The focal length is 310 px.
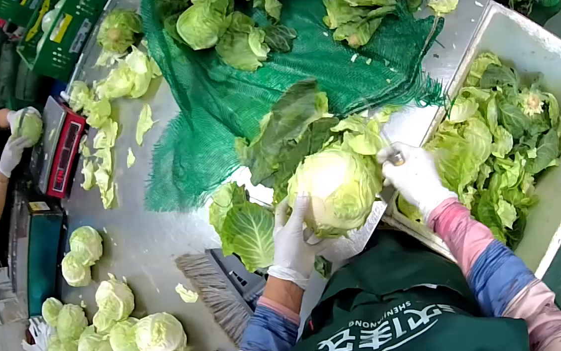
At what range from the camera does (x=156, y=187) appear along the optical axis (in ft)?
2.223

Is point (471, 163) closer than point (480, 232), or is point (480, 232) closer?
point (480, 232)

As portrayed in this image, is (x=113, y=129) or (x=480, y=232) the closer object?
(x=480, y=232)

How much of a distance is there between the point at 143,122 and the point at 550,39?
112.2 centimetres

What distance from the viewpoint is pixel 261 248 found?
2.007ft

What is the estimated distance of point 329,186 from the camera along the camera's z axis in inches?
17.17

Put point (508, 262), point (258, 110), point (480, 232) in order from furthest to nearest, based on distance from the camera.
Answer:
point (258, 110) > point (480, 232) > point (508, 262)

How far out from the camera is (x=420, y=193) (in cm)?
38.1

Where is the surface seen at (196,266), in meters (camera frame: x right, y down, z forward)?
(-0.191, 0.192, 0.636)

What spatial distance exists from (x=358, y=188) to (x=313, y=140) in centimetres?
14.5

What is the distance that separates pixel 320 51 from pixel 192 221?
471 millimetres

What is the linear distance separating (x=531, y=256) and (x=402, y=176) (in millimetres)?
475

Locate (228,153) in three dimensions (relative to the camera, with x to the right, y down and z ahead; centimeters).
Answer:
(-11.1, -4.8, 64.6)

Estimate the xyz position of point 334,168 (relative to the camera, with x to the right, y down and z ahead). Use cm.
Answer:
(7.9, -1.1, 44.4)

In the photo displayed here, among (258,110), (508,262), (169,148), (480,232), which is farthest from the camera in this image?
(169,148)

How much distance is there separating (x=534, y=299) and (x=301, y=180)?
14.27 inches

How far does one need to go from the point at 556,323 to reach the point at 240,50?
30.72 inches

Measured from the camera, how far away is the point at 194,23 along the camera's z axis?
638 millimetres

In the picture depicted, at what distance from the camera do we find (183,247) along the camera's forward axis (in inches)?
27.57

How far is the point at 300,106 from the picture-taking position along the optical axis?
1.842ft

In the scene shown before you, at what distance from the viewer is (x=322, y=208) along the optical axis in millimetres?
443

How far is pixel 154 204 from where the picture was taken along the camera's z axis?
65.8cm

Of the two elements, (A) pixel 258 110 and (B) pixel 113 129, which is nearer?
(A) pixel 258 110
